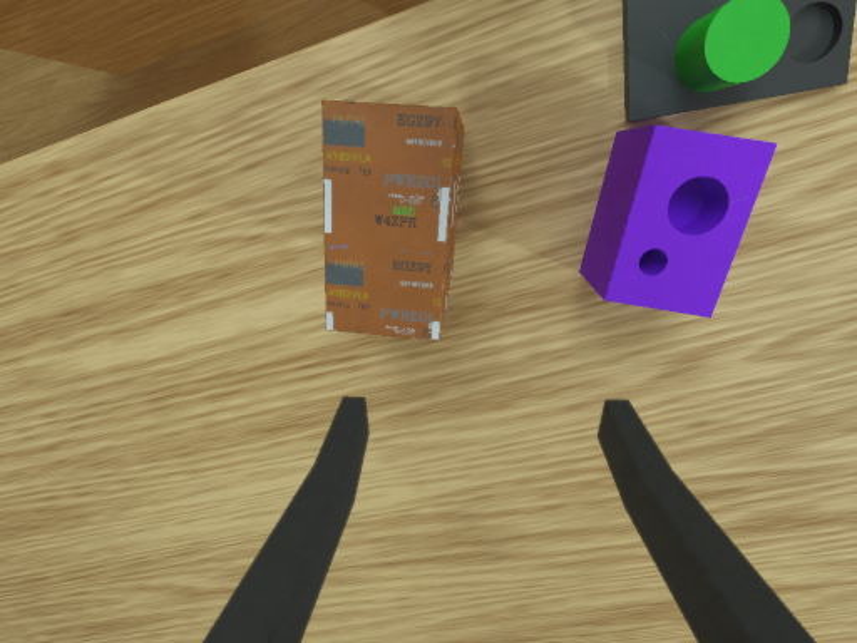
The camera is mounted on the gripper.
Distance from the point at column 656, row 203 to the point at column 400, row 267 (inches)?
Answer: 6.6
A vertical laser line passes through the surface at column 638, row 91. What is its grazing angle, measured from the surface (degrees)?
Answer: 90
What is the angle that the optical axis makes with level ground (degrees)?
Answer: 70
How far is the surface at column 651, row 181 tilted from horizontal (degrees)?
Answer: 0
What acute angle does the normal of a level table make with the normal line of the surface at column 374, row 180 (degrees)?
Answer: 0
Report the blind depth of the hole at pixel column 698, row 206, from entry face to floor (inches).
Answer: 1.2
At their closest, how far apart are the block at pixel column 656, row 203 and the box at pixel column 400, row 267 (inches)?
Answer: 4.1
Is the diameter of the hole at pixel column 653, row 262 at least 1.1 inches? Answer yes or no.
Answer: no
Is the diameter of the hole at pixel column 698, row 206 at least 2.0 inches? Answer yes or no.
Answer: no
